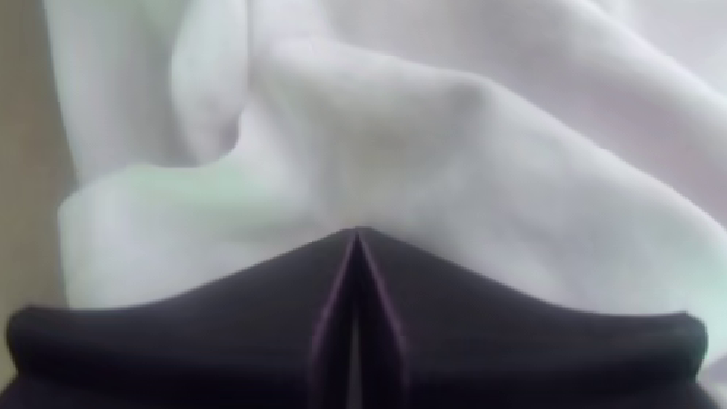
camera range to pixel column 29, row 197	0.18 m
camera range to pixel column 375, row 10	0.15 m
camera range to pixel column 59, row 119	0.17 m
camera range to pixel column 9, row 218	0.18 m
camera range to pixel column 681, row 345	0.04 m
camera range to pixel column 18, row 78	0.18 m
